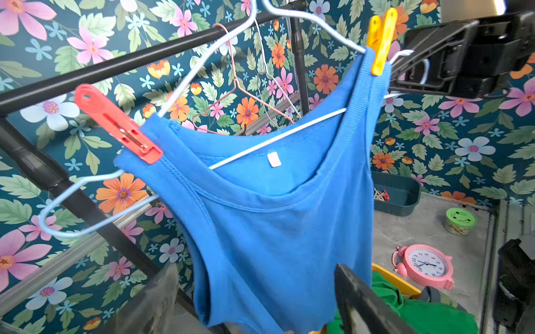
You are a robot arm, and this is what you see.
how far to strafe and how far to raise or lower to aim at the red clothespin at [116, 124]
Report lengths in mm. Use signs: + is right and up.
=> -101, 54
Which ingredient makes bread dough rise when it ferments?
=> Yeast
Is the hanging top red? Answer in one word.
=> No
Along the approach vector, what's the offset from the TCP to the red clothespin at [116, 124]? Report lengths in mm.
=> 69
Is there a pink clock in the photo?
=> Yes, there is a pink clock with a round white face on the right.
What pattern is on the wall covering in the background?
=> It has colourful flowers and leaves on a dark teal background.
